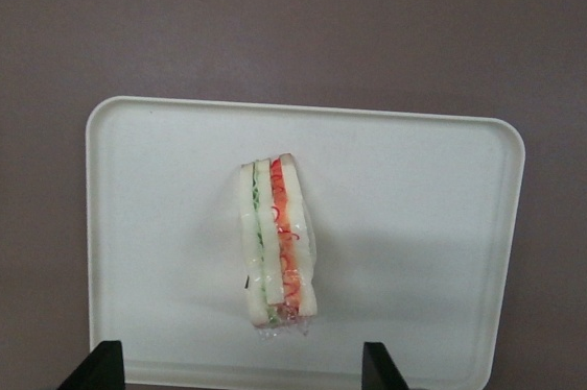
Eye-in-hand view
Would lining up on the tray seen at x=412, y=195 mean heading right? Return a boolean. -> true
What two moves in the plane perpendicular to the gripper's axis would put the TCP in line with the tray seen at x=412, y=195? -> 13.3 cm to the right / 3.8 cm up
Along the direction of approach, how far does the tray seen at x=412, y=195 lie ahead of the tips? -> about 20.3 cm
